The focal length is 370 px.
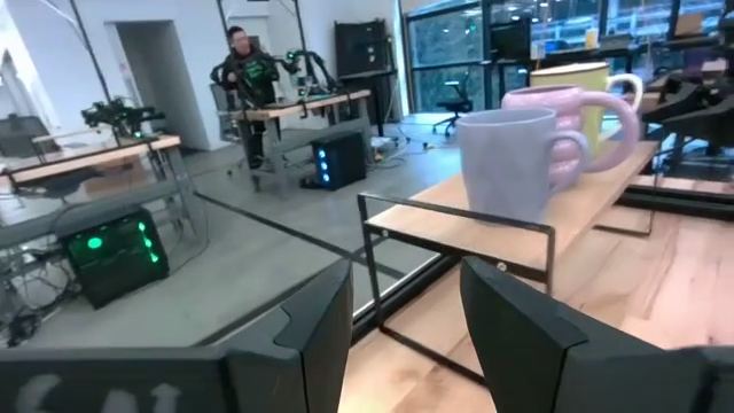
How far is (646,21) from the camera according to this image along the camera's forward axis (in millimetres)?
3305

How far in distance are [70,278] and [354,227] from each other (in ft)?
5.808

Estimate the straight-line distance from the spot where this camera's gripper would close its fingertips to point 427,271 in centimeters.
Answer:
44.9

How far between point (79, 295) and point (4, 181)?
2.468ft

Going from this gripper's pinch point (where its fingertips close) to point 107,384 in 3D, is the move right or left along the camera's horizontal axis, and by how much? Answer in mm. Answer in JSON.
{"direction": "left", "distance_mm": 37}

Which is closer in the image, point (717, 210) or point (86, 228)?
point (717, 210)

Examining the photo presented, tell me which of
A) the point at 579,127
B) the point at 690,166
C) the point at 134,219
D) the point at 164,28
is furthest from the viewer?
the point at 164,28

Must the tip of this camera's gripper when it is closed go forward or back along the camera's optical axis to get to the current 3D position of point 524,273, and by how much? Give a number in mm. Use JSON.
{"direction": "forward", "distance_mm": 177}

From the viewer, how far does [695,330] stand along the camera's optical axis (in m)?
0.393

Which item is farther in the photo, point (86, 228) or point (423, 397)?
point (86, 228)

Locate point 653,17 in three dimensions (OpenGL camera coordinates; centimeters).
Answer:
(250.7, 171.1, -326.4)

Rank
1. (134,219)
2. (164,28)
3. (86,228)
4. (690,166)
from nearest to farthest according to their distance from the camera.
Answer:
1. (86,228)
2. (134,219)
3. (690,166)
4. (164,28)

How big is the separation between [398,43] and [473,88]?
4.171ft

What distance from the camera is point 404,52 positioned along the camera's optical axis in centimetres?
543.0

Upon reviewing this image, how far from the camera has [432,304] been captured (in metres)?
0.496

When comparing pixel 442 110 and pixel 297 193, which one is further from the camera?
pixel 442 110

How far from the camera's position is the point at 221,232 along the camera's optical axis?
2.894 meters

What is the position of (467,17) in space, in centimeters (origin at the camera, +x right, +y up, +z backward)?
(127.4, 254.4, -487.3)

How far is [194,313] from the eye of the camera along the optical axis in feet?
6.305

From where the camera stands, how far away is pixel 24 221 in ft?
6.379

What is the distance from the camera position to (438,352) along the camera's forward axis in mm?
416

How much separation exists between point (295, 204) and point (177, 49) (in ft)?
10.198

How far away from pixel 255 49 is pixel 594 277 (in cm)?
366.5

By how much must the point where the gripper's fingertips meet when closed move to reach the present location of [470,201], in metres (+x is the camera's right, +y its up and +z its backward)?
(0.089, 0.028, -0.260)

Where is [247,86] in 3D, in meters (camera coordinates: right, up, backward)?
(-1.124, 1.126, -3.365)

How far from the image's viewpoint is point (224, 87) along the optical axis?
11.523 feet

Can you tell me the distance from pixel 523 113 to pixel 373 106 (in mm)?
4513
